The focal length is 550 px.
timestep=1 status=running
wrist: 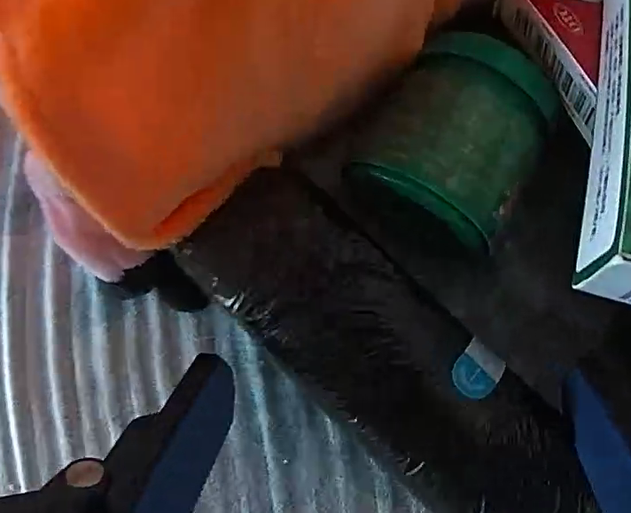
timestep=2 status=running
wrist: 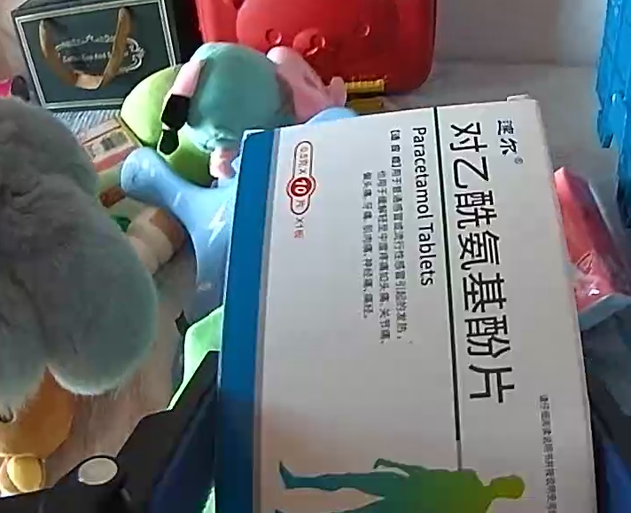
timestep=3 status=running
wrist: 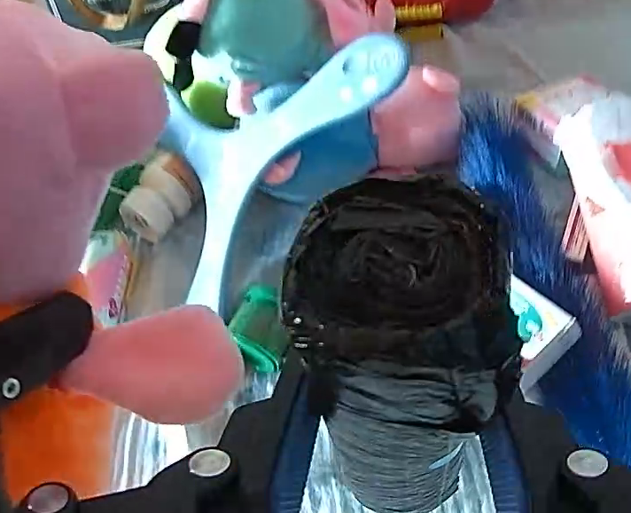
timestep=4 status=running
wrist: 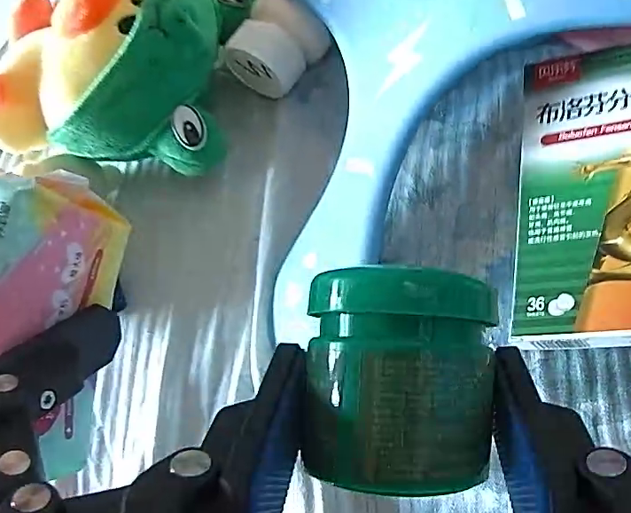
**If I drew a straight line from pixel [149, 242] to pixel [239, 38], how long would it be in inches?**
4.8 inches

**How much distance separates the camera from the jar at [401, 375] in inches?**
3.9 inches

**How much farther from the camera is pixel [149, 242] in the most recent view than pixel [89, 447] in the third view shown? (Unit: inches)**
5.7 inches

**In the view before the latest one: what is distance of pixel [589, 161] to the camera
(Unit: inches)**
10.0 inches

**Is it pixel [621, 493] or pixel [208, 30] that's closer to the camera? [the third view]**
Pixel [621, 493]

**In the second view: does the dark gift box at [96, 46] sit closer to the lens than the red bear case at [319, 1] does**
No

